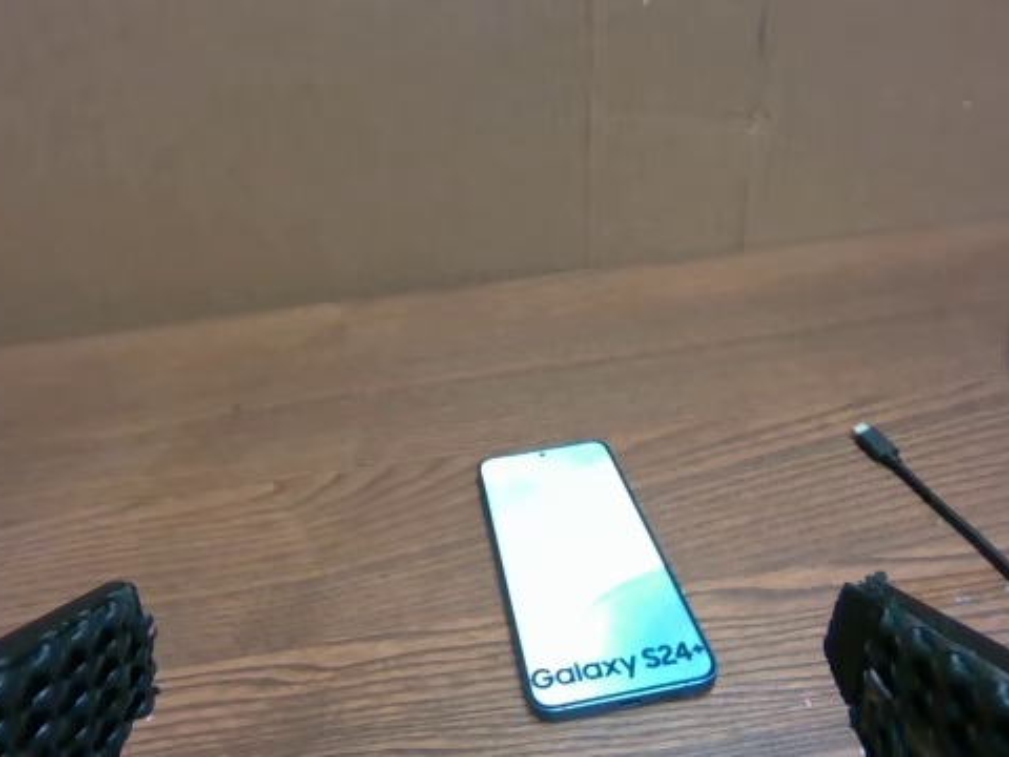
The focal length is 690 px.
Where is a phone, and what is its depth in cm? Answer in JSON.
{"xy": [612, 648], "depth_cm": 27.4}
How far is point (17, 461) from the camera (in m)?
0.445
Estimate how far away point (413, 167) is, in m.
0.584
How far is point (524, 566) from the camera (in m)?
0.317
